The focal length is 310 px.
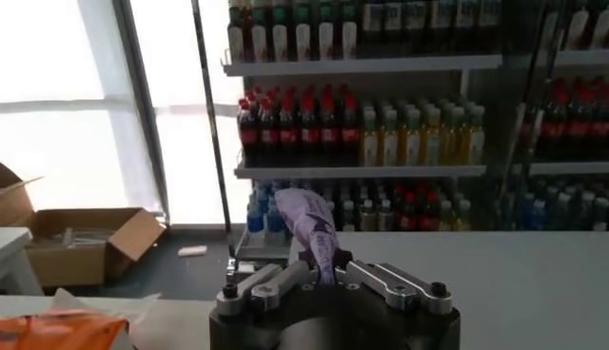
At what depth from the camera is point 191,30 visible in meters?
1.57

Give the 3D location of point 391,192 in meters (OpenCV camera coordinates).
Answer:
(0.350, 0.049, 1.266)

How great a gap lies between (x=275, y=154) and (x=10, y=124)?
5.775 feet

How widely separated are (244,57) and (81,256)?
4.445ft

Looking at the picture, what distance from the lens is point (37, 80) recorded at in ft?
5.63

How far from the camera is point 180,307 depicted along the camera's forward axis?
46.3 centimetres

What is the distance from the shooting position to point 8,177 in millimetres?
1854

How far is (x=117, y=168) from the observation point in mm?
1913

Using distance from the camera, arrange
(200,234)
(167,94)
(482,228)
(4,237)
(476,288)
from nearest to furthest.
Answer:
(476,288), (4,237), (482,228), (167,94), (200,234)

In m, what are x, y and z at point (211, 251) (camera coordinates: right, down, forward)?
(-0.555, 0.425, 1.876)

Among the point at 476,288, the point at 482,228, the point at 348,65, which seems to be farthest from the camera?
the point at 482,228

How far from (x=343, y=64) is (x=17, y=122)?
197.3cm

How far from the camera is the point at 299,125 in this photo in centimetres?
110.4

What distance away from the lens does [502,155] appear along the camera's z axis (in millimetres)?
1020

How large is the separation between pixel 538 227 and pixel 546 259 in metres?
0.77

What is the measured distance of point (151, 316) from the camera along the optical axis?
1.479 feet

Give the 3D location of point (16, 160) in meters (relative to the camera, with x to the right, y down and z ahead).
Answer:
(-1.768, -0.123, 1.911)

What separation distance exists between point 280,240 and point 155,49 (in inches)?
47.46

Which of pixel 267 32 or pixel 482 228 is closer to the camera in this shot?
pixel 267 32

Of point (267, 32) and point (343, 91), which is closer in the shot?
point (267, 32)

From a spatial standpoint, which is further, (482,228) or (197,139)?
(197,139)

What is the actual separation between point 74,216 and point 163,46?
1180 millimetres

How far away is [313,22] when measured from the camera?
100.6 cm
